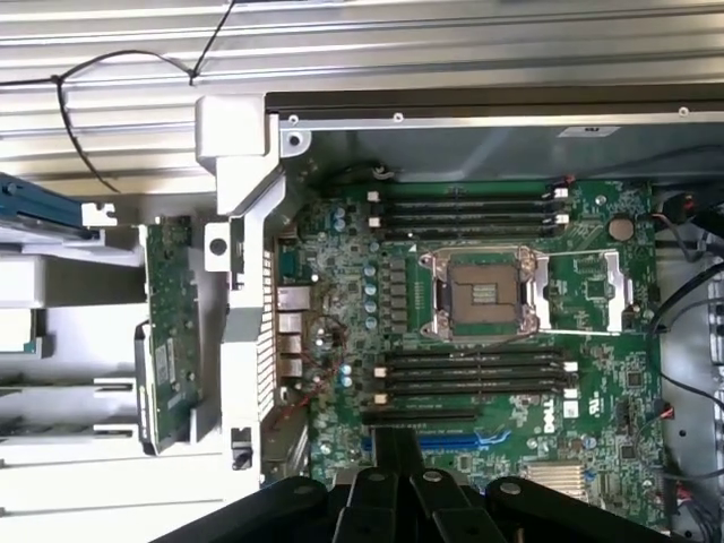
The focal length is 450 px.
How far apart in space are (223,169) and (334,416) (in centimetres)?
22.3

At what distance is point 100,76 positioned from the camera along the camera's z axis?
0.39 metres

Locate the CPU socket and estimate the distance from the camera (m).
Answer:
(482, 296), 0.358 m

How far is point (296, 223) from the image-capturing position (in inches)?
14.10

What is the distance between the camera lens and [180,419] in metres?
0.33

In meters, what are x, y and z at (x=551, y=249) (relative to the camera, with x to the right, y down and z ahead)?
(0.155, -0.022, 0.361)

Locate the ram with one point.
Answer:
(170,306)

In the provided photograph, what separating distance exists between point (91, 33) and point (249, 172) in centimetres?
30.1

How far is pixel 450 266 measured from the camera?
0.36 m

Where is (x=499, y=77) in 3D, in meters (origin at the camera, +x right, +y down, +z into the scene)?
(0.119, -0.171, 0.379)

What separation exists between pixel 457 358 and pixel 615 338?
130 mm

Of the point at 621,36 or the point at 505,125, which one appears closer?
the point at 505,125

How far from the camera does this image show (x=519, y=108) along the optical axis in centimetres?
21.1

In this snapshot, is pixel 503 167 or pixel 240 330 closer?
pixel 240 330

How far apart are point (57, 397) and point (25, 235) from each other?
0.462 feet

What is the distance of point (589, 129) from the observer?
0.25m

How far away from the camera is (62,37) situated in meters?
0.39

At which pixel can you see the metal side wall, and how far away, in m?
(243,375), 0.207 m

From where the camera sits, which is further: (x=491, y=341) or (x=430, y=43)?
(x=430, y=43)

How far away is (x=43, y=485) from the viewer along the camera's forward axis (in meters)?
0.38
